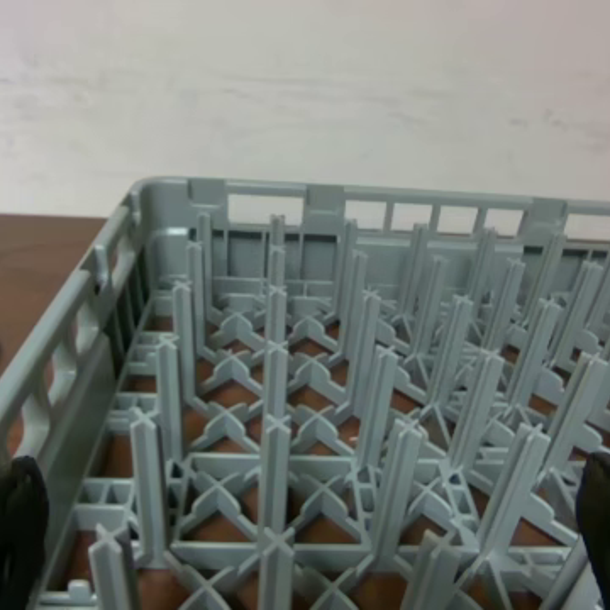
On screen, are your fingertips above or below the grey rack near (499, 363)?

Below.

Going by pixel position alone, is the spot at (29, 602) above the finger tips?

No.

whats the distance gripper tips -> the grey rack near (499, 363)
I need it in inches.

~7.9 inches.

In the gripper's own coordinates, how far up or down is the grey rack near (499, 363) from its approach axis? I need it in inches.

2.7 inches down.

